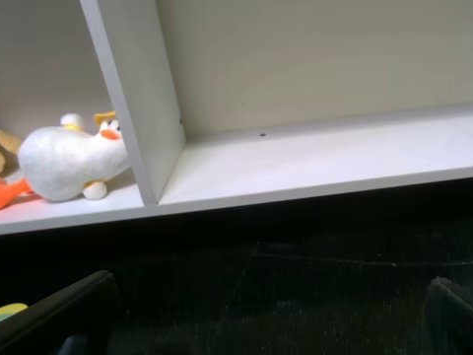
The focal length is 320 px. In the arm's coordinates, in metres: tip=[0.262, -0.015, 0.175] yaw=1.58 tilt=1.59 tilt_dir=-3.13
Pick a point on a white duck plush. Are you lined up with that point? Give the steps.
White duck plush: pixel (67, 163)
Spot straight below the gripper: below the picture
Offset right in the picture ≈ -0.210 m
Offset up in the picture ≈ 0.208 m
Picture right, in the arm's axes = (cos(yaw), sin(yaw)) = (cos(1.58), sin(1.58)) = (-0.009, 1.000)
Picture up, in the arm's axes = (-sin(yaw), cos(yaw)) = (-1.000, -0.009)
Move = offset right · picture right + offset up · picture up = -0.210 · (-0.009, 1.000) + 0.208 · (-1.000, -0.009) = (-0.206, -0.212) m
Goal = tip + move = (0.262, -0.015) + (-0.206, -0.212) = (0.056, -0.227) m
Distance to move = √((-0.206)² + (-0.212)²) = 0.296 m
Lined up (within 0.02 m)? 0.296 ≥ 0.02, so no
